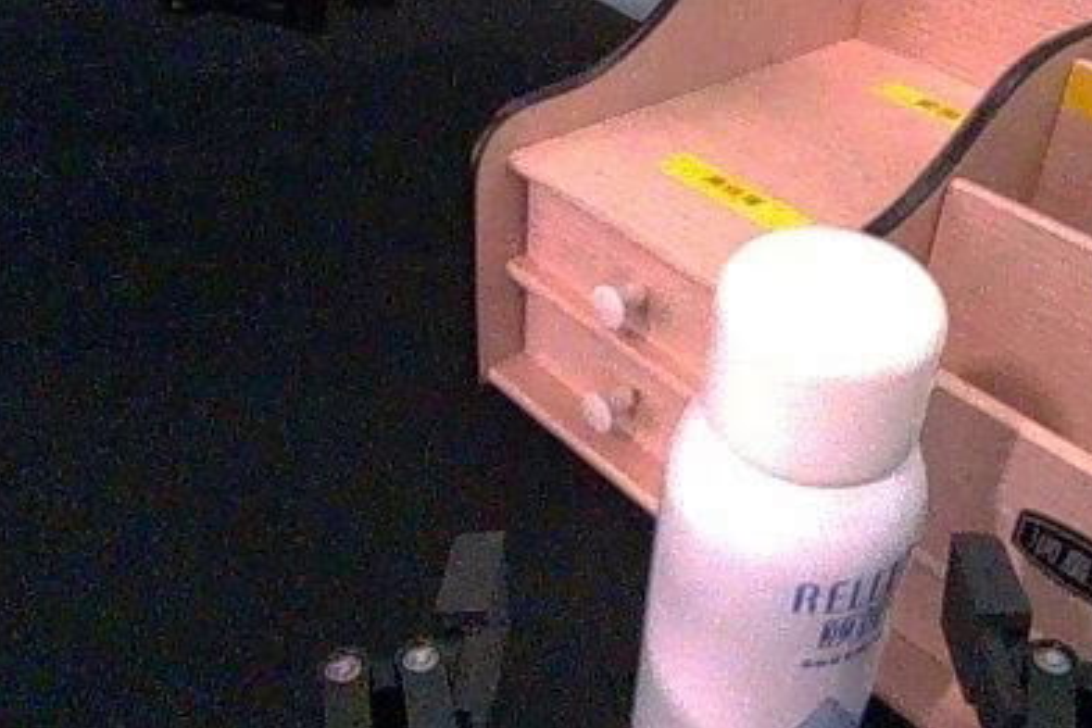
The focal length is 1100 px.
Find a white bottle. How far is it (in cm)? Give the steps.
Position in the image: (790, 512)
Edge pixels: (661, 501), (914, 542)
Span in the image = sqrt((914 - 661)**2 + (542 - 501)**2) = 256 px
Actual span ~ 4.1 cm
Distance = focal length * actual span / span in the image = 1100 * 4.1 / 256 = 17.6 cm
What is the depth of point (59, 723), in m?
0.244
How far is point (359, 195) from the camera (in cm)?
45.2
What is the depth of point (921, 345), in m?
0.157
